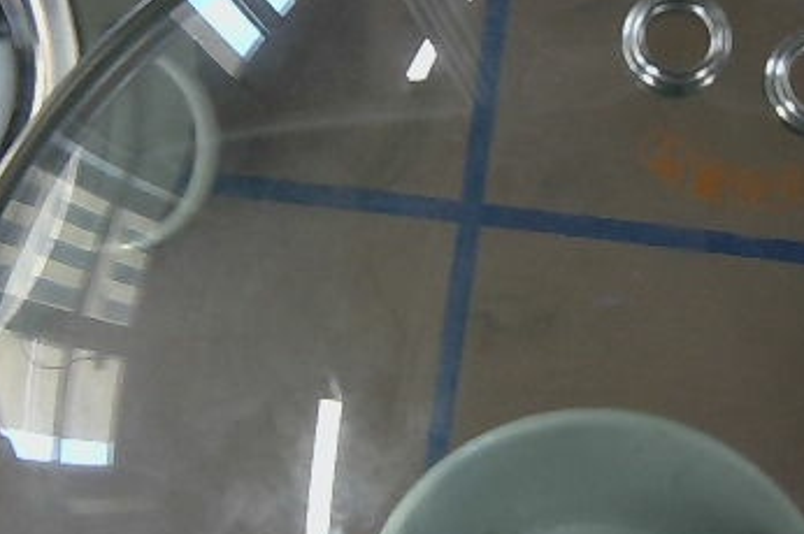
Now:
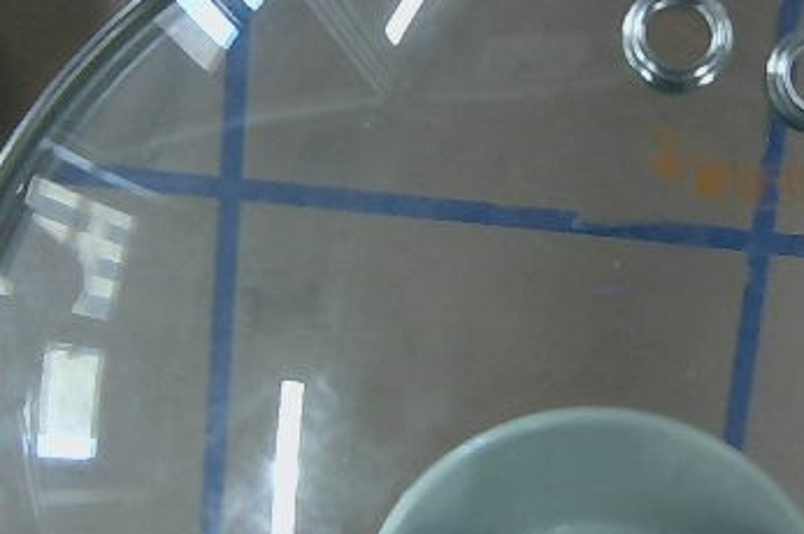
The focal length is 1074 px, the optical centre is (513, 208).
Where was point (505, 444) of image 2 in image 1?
moved
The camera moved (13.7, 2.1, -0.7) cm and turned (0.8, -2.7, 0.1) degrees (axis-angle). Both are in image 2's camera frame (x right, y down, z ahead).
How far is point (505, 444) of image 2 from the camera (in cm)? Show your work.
Match in image 1: it moved, so can't triangulate
Depth by eye: about 15.2 cm
